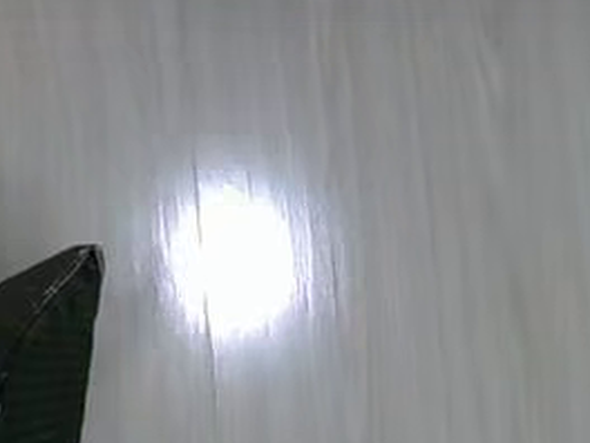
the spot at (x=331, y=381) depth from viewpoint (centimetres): 72.7
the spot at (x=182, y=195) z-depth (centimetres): 71.4
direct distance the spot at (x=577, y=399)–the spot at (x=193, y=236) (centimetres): 34.1
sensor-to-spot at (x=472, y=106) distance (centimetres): 74.7
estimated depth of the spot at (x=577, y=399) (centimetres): 75.4
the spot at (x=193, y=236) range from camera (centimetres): 71.4
